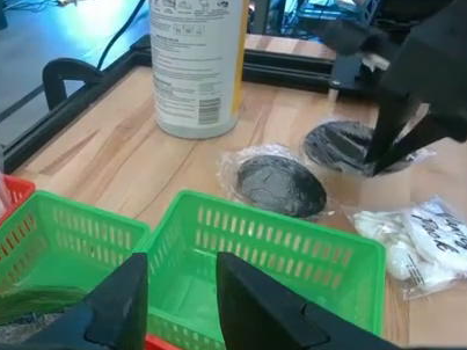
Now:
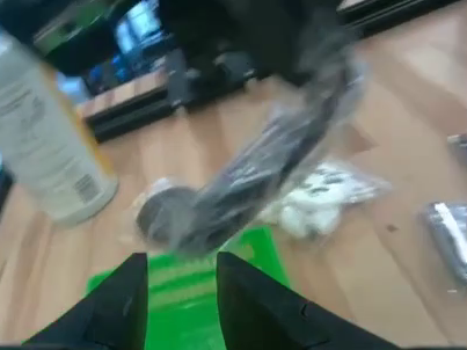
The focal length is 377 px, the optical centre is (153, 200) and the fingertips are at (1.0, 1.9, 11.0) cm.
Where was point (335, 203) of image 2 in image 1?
[456, 269]
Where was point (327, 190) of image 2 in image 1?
[455, 252]
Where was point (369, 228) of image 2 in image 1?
out of view
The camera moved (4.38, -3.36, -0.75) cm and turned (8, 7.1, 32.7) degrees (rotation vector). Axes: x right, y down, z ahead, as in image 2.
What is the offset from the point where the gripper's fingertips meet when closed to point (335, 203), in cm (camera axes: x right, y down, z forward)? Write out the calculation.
Same point in image 1: (456, 269)
Lens distortion: small
Without the rotation = (456, 269) rotated by (-8, -7.1, -32.7) degrees = (393, 163)
Parallax in x = 393 - 335 = 58 px
Pixels from centre = 393 - 153 = 240 px
Depth = (focal length × move right - pixels from centre × move ahead) / parallax = (377 × 4.38 - 240 × (-0.75)) / 58 = (1651.26 - (-180)) / 58 = 1831.26 / 58 = 31.6 cm
Right of the camera ≈ 15.4 cm
Down from the camera ≈ 0.2 cm
From the fingertips = (right, down, depth) - fingertips = (15.4, 0.2, 31.6) - (1.0, 1.9, 11.0) = (14.4, -1.7, 20.6) cm
Between the fingers? no
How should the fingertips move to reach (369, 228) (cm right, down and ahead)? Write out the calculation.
Same point in image 1: out of view, so can't triangulate
Estimated depth ≈ 30.4 cm
Right of the camera ≈ 17.6 cm
Down from the camera ≈ 2.3 cm
From the fingertips = (right, down, depth) - fingertips = (17.6, 2.3, 30.4) - (1.0, 1.9, 11.0) = (16.6, 0.4, 19.4) cm
Between the fingers? no
